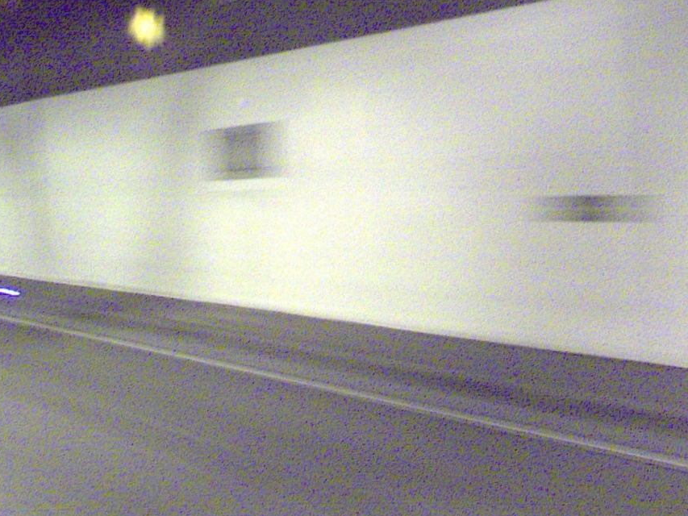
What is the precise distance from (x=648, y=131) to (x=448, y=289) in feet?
7.26

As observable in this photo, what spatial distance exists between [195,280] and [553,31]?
211 inches

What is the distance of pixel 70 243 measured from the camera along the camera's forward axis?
11.9 meters

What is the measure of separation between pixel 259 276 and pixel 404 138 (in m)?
2.53

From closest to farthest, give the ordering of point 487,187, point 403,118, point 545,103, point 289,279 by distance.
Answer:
point 545,103 < point 487,187 < point 403,118 < point 289,279

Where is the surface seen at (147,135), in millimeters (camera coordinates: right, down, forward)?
(-2475, -1517, 10250)

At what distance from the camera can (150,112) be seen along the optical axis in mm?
10151

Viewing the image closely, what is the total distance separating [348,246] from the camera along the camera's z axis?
25.8ft

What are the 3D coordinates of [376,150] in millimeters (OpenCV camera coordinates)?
(313, -985, 7480)

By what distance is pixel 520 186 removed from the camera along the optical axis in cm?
641

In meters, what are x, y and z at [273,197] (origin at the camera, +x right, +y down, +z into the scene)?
(-0.75, -0.63, 8.62)

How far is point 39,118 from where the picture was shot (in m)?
12.3

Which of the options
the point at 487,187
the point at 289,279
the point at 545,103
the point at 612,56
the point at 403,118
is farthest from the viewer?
the point at 289,279

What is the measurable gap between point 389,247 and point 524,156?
1.69 meters

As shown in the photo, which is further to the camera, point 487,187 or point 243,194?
point 243,194

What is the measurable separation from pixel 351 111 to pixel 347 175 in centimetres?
61

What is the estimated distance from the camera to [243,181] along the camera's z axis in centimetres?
897

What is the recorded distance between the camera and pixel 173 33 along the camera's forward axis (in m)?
9.64

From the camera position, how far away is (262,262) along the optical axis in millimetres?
8827

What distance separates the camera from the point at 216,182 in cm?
933

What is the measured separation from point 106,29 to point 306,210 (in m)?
4.56

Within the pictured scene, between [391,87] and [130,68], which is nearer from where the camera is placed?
[391,87]
